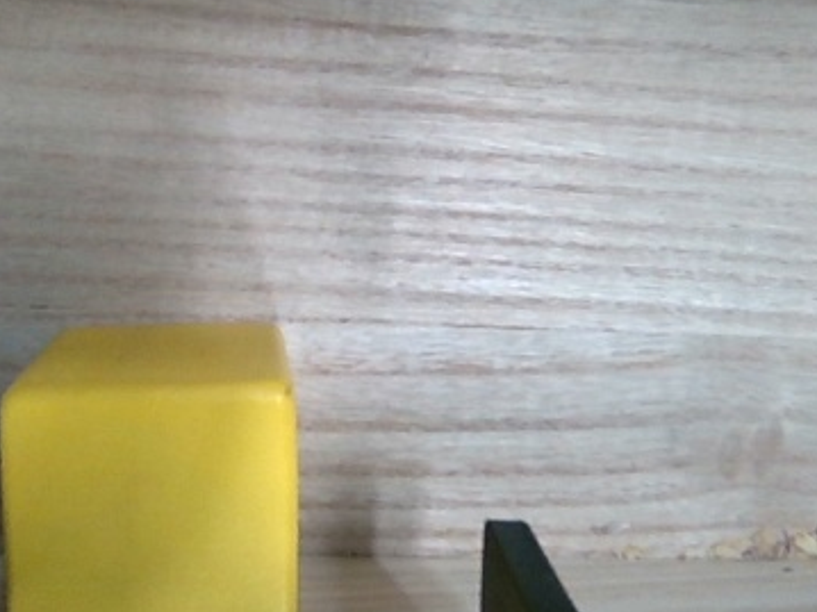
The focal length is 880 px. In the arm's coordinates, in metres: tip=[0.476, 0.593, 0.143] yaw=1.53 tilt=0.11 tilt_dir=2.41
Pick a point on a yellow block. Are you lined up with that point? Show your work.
Yellow block: at (153, 492)
Where the gripper would land: (232, 542)
Error right in the picture ≈ -0.013 m
Error up in the picture ≈ 0.015 m
Picture right, in the arm's axes = (cos(yaw), sin(yaw)) = (cos(1.53), sin(1.53)) = (0.041, 0.999)
Picture up, in the arm's axes = (-sin(yaw), cos(yaw)) = (-0.999, 0.041)
Move = error right × picture right + error up × picture up = -0.013 × (0.041, 0.999) + 0.015 × (-0.999, 0.041) = (-0.016, -0.012) m
Goal = tip + move = (0.476, 0.593) + (-0.016, -0.012) = (0.460, 0.581) m
Length of the move = √((-0.016)² + (-0.012)²) = 0.02000 m
Lined up (within 0.02 m)? 0.02000 ≥ 0.02, so no
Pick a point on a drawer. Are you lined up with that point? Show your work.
Drawer: at (467, 128)
Where the gripper would land: (232, 542)
Error right in the picture ≈ 0.053 m
Error up in the picture ≈ 0.078 m
Picture right, in the arm's axes = (cos(yaw), sin(yaw)) = (cos(1.53), sin(1.53)) = (0.041, 0.999)
Picture up, in the arm's axes = (-sin(yaw), cos(yaw)) = (-0.999, 0.041)
Move = error right × picture right + error up × picture up = 0.053 × (0.041, 0.999) + 0.078 × (-0.999, 0.041) = (-0.076, 0.056) m
Goal = tip + move = (0.476, 0.593) + (-0.076, 0.056) = (0.400, 0.649) m
Length of the move = √((-0.076)² + 0.056²) = 0.094 m
Lined up (within 0.02 m)? 0.094 ≥ 0.02, so no
